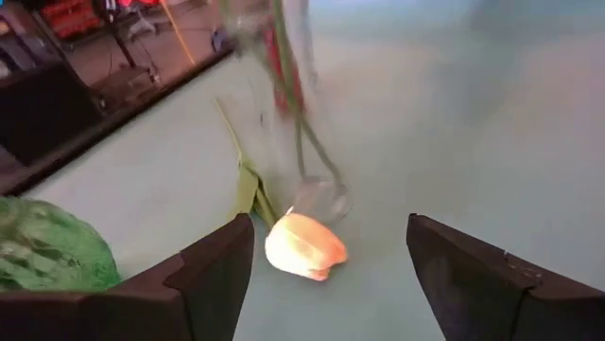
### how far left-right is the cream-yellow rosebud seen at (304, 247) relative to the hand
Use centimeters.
left: 1.0 centimeters

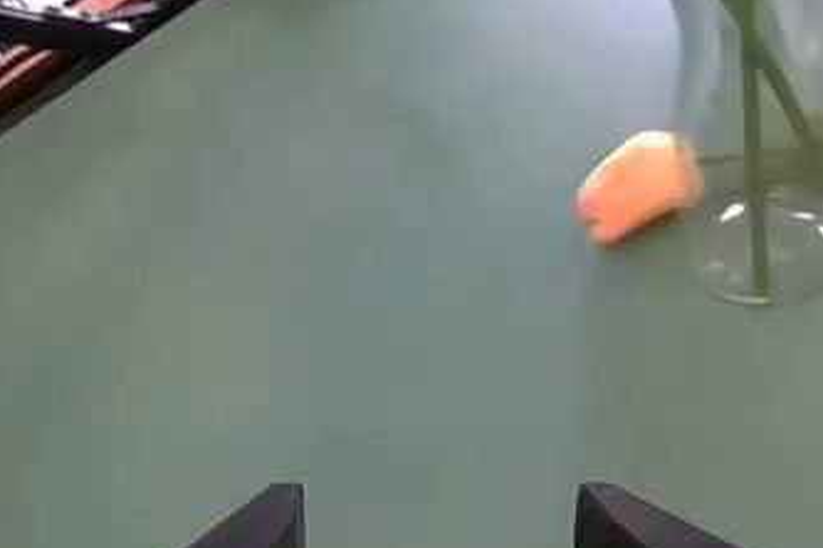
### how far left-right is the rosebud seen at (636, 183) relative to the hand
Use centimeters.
right: 8.1 centimeters

